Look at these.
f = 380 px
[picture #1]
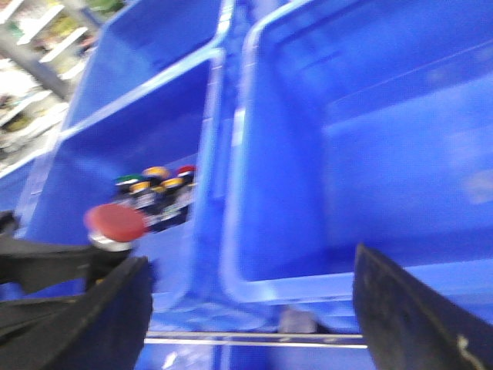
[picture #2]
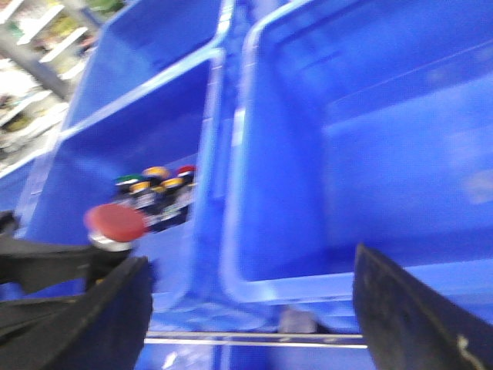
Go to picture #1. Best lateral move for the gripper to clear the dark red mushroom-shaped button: right.
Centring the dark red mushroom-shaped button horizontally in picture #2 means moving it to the right.
